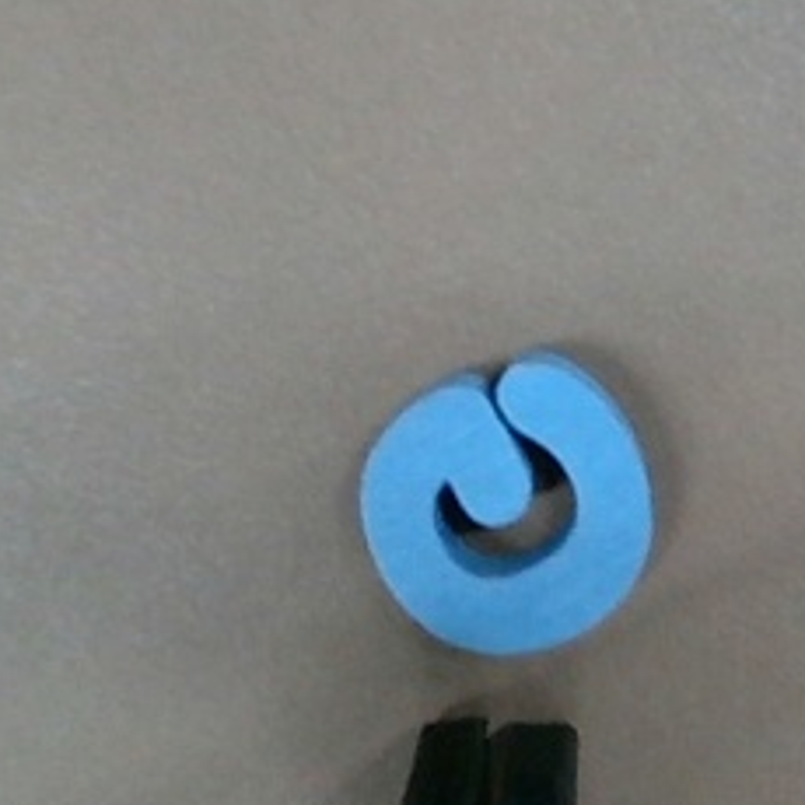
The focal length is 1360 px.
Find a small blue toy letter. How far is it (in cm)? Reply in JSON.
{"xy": [456, 439], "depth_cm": 14.9}
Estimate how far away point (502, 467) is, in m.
0.148
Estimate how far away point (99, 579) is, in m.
0.158
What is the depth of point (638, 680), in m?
0.157
